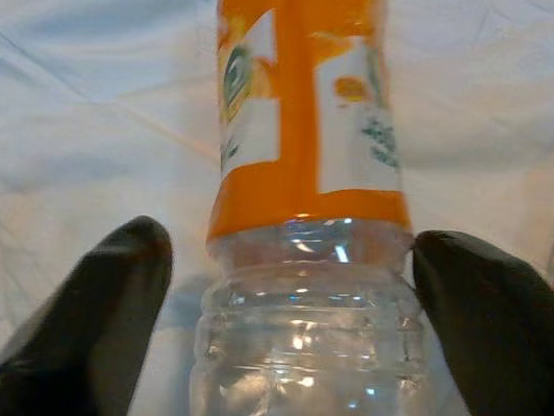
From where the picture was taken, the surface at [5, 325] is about 14 cm away.
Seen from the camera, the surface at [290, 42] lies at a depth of 11 cm.
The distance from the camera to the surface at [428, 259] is 10 cm.
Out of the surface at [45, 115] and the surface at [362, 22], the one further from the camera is the surface at [45, 115].
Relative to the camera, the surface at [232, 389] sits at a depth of 9 cm.
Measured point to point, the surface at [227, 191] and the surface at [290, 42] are 4 cm apart.
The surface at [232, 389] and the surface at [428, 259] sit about 5 cm from each other.
